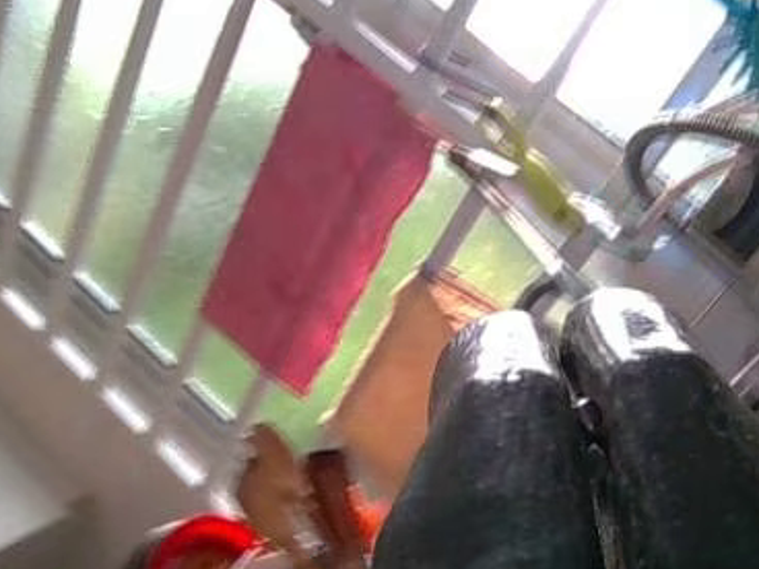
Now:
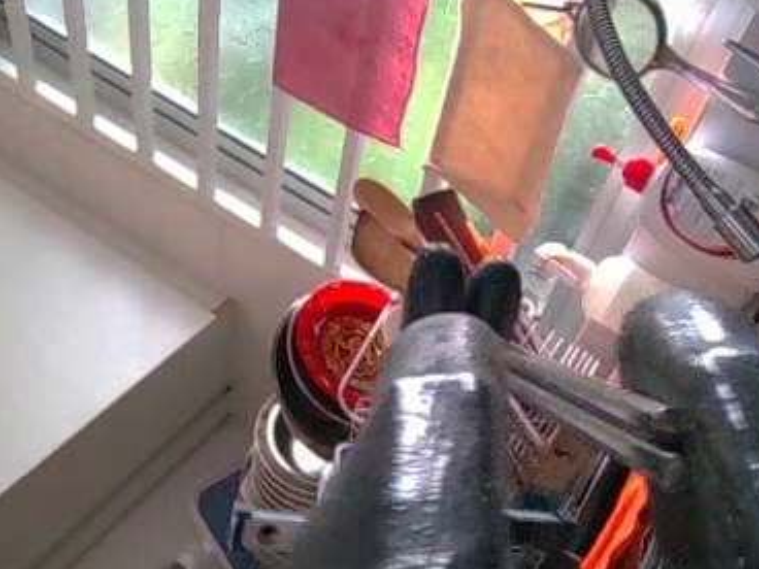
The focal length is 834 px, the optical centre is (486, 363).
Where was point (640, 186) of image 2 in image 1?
hidden
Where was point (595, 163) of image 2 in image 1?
hidden
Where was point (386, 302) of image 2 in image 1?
[253, 545]
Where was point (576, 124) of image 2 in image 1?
hidden
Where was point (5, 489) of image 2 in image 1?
out of view
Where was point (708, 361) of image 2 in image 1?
on the gripper
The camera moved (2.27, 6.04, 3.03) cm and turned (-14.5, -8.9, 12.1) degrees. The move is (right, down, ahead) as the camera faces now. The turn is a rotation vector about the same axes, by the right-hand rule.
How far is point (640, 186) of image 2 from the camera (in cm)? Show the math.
Match in image 1: hidden, so can't triangulate
Depth ~ 72.2 cm
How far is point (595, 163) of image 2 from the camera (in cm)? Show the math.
Match in image 1: hidden, so can't triangulate
Depth ~ 85.4 cm
